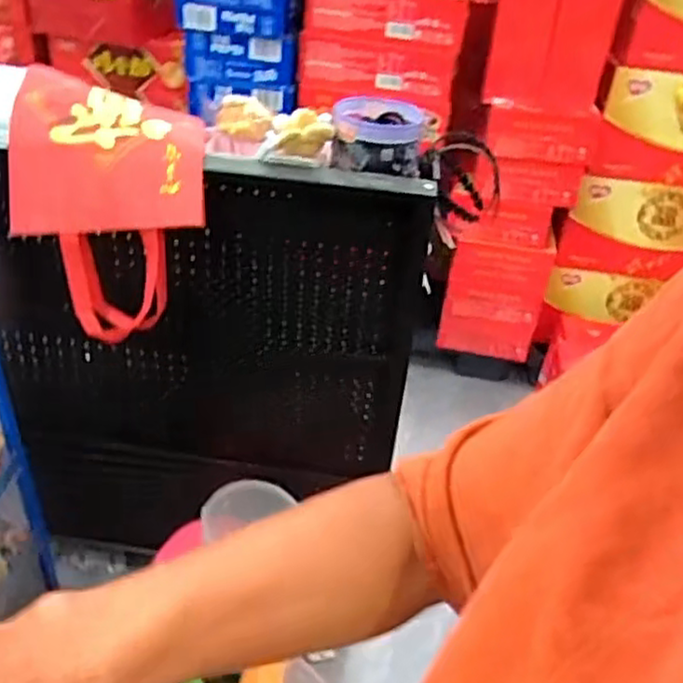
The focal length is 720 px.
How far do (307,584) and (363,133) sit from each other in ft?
2.580

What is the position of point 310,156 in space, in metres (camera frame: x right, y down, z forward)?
(-0.044, -0.264, 1.014)

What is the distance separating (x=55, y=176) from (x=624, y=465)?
91.6cm

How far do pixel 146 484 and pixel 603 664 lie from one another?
4.132 feet

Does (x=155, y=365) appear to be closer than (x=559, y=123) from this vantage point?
Yes

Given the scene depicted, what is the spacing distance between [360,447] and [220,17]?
3.633ft

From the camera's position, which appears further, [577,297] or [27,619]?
[577,297]

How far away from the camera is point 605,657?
23.7 cm

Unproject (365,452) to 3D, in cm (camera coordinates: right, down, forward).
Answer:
(4.4, 20.1, 129.8)

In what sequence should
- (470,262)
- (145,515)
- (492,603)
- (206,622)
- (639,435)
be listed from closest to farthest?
(639,435) → (492,603) → (206,622) → (145,515) → (470,262)

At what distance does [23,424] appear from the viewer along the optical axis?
1224mm

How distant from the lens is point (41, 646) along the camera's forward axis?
0.281m

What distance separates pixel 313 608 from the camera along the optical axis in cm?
34.0

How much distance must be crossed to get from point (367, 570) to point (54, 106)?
3.002 ft

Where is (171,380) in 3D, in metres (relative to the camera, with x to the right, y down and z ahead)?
(-0.287, 0.066, 1.206)

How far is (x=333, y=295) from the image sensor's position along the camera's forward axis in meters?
1.119

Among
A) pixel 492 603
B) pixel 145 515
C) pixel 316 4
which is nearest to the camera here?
pixel 492 603

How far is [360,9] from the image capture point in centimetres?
170.5

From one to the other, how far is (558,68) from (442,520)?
1645mm

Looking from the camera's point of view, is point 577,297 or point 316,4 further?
point 577,297

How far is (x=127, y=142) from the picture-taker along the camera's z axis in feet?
3.239

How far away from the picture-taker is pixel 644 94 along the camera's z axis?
1.771 m

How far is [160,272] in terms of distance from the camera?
101.2cm
